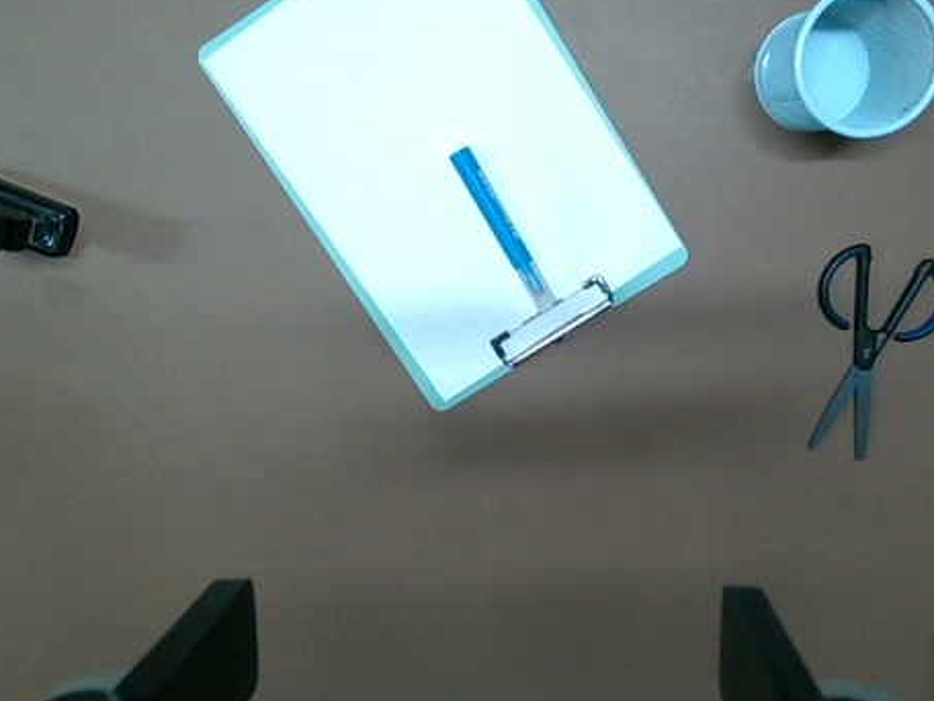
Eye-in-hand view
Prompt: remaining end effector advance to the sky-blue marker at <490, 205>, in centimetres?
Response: Something like 41.0 centimetres.

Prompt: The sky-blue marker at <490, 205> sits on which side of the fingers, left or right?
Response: Left, judging by the image.

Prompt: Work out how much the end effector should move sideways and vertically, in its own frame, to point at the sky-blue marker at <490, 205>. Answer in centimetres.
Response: Shift 2.5 centimetres left and 9.2 centimetres up.

